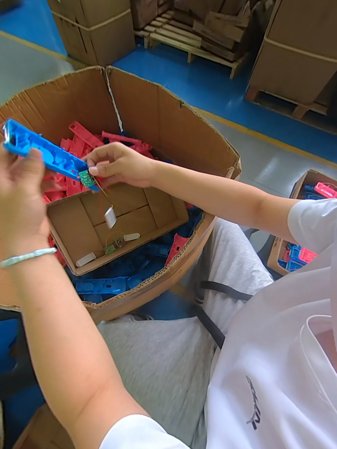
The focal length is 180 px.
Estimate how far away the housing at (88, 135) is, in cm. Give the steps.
Edge pixels: (71, 124), (99, 146)
Real size ≈ 13.4 cm
Size in pixels = √((99 - 71)² + (146 - 124)²) = 36 px
Depth = focal length × real size / size in pixels = 180 × 13.4 / 36 = 67.0 cm
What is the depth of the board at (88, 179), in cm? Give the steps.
Edge pixels: (82, 170), (90, 187)
Real size ≈ 3.1 cm
Size in pixels = √((90 - 82)² + (187 - 170)²) = 19 px
Depth = focal length × real size / size in pixels = 180 × 3.1 / 19 = 29.4 cm
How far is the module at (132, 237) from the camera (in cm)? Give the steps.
Edge pixels: (123, 238), (140, 235)
Real size ≈ 6.1 cm
Size in pixels = √((140 - 123)² + (238 - 235)²) = 17 px
Depth = focal length × real size / size in pixels = 180 × 6.1 / 17 = 64.6 cm
